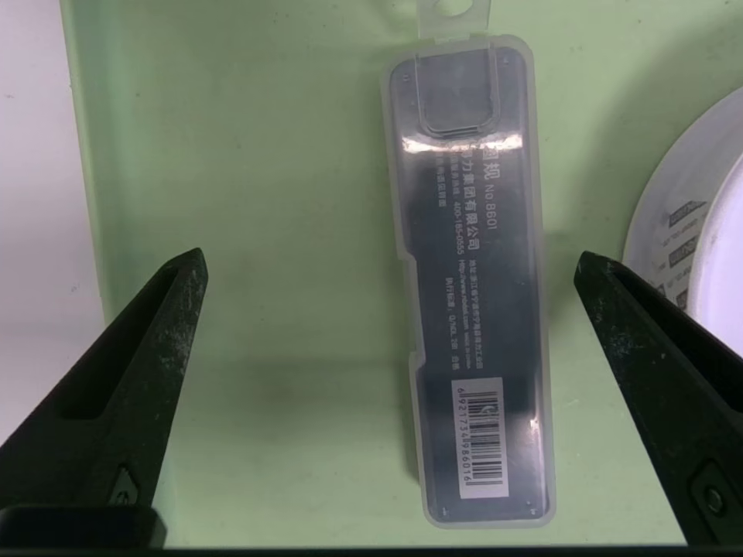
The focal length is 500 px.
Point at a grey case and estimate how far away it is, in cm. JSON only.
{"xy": [468, 310], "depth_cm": 12.5}
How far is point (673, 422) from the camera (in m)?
0.085
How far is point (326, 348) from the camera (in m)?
0.148
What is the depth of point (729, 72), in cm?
12.2
